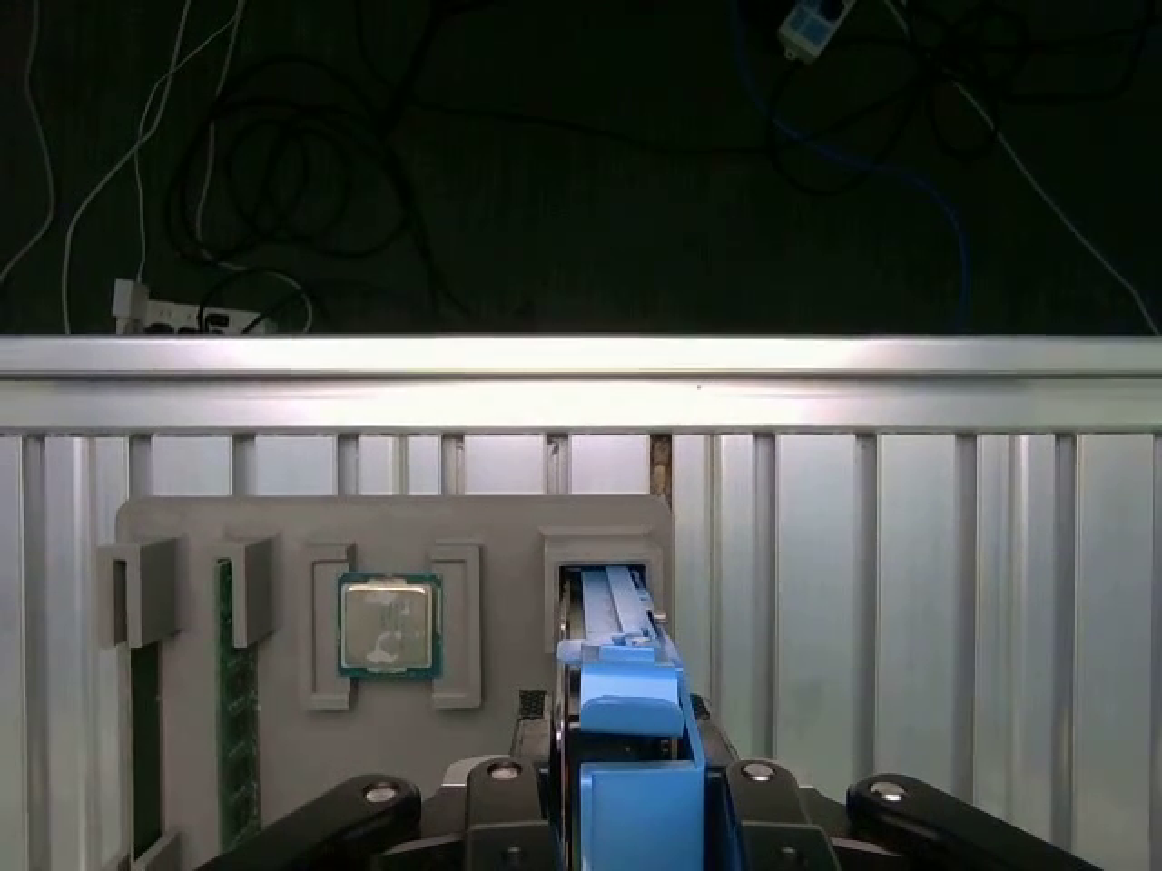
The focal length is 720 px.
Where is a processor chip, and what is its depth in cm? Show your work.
Pixel: (389, 612)
Opposite edges: (389, 576), (389, 675)
Size in the image = 675 − 576 = 99 px
Real size ≈ 3.6 cm
Depth = focal length × real size / size in the image = 720 × 3.6 / 99 = 26.2 cm
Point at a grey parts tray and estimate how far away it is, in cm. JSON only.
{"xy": [329, 726], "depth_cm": 26.6}
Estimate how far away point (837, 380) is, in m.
0.28
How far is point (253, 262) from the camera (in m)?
1.10
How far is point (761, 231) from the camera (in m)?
1.10
